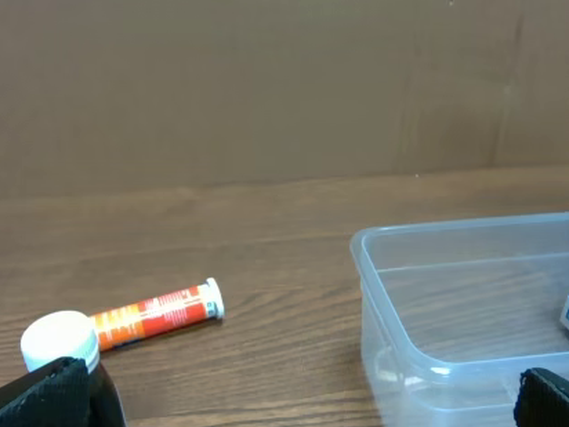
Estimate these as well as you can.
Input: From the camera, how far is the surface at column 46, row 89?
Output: 54.2 cm
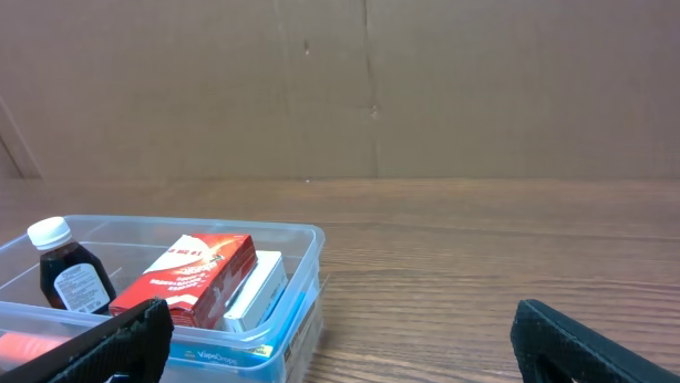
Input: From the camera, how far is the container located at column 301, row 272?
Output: 26.2 cm
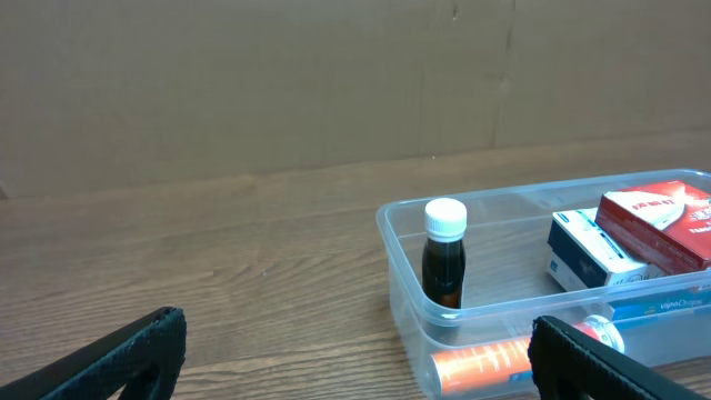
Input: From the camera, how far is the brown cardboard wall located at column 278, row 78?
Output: 54.2 cm
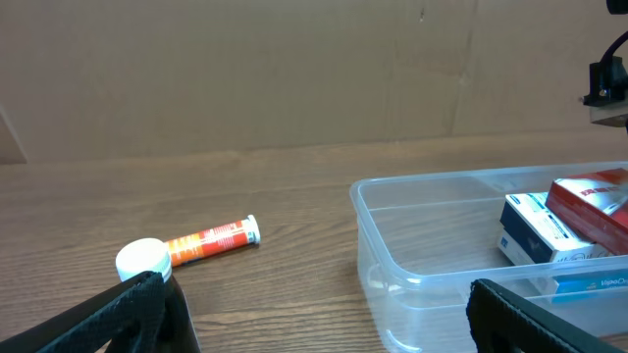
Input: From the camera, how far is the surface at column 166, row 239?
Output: 38.2 cm
